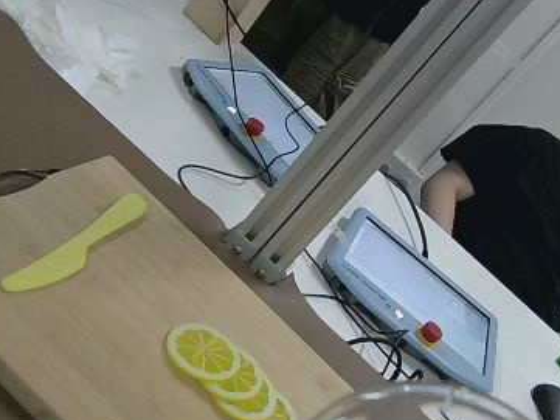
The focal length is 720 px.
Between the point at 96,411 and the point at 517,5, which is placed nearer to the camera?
the point at 96,411

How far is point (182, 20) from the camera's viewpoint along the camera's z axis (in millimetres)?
1320

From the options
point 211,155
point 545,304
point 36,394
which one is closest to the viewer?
point 36,394

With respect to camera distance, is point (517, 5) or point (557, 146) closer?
point (517, 5)

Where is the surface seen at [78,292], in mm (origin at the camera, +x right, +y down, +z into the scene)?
(-145, 59, 540)

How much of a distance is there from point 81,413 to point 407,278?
2.255 ft

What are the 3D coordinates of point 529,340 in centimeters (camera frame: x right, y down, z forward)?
(44.7, 23.5, 125.5)

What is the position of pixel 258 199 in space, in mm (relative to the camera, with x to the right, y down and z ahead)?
(-30, -16, 1029)

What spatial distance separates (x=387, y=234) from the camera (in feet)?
3.72

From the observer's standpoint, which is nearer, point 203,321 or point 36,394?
point 36,394

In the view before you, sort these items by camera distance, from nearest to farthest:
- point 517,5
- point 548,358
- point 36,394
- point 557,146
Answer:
point 36,394
point 517,5
point 548,358
point 557,146

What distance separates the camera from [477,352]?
1.04 m

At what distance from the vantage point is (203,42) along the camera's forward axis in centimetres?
131.6

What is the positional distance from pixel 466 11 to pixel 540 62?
195.7cm

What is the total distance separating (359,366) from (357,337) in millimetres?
227

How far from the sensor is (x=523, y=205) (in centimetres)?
166.0

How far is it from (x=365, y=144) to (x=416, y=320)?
449 millimetres

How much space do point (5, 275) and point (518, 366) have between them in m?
0.89

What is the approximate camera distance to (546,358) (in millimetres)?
1241

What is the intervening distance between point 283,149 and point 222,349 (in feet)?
1.93

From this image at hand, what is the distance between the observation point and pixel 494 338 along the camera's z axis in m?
1.09

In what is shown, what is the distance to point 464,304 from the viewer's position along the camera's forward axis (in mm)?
1125

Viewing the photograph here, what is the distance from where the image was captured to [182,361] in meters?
0.54
